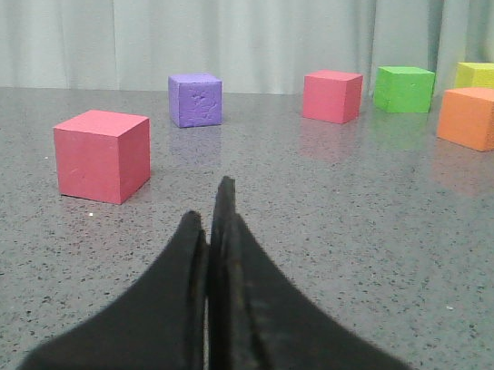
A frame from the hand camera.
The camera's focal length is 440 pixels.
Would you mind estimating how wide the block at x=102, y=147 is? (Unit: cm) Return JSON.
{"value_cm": 8.1}
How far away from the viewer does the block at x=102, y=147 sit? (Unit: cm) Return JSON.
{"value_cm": 36.1}
